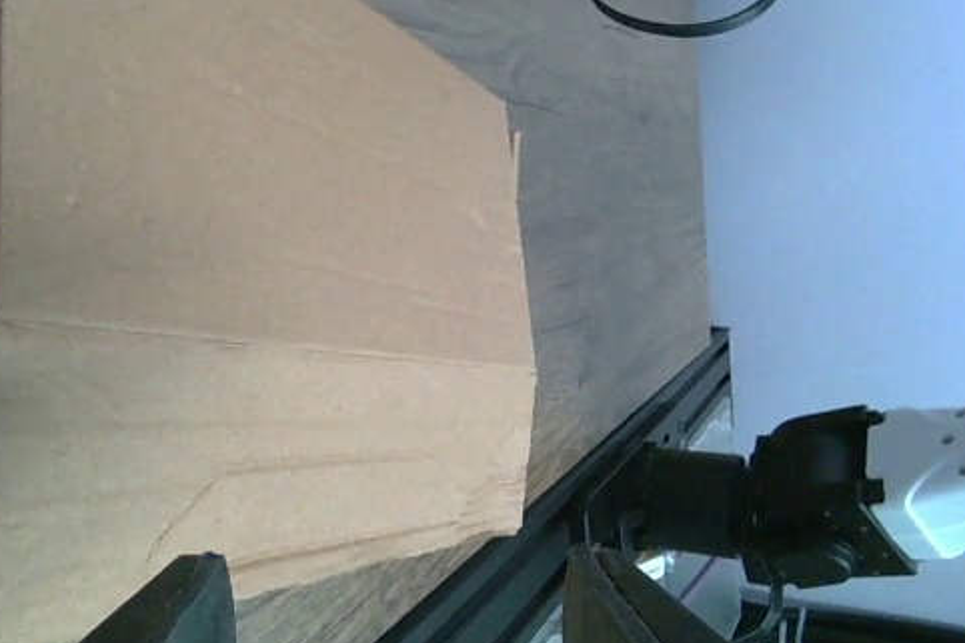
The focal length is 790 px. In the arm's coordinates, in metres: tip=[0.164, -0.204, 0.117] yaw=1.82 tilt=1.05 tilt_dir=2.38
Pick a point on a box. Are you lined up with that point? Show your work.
Box: pixel (157, 273)
Spot straight below the gripper: (135, 538)
Gap right in the image: about 0.003 m
Gap up in the image: about 0.043 m
Image right, in the arm's axes = (cos(yaw), sin(yaw)) = (cos(1.82), sin(1.82)) = (-0.247, 0.969)
Image up, in the arm's axes = (-sin(yaw), cos(yaw)) = (-0.969, -0.247)
Move = gap right * image right + gap up * image up = 0.003 * (-0.247, 0.969) + 0.043 * (-0.969, -0.247) = (-0.042, -0.008) m
Goal = tip + move = (0.164, -0.204) + (-0.042, -0.008) = (0.122, -0.212) m
Distance to move = sqrt((-0.042)^2 + (-0.008)^2) = 0.043 m
Lined up (within 0.02 m)? 0.043 >= 0.02, so no
